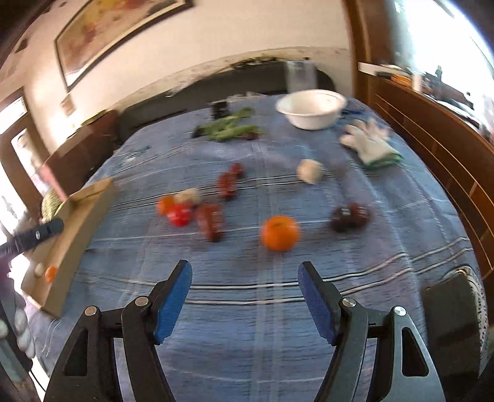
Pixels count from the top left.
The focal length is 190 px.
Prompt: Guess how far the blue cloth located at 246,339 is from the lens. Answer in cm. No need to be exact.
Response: ~13 cm

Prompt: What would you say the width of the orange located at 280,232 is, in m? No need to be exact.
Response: ~0.04 m

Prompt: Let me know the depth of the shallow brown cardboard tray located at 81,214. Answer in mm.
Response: ~334 mm

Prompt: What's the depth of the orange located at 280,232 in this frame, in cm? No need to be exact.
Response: ~17 cm

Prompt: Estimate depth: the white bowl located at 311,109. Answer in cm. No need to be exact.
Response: ~38 cm

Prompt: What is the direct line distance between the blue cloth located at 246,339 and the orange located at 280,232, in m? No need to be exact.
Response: ~0.10 m

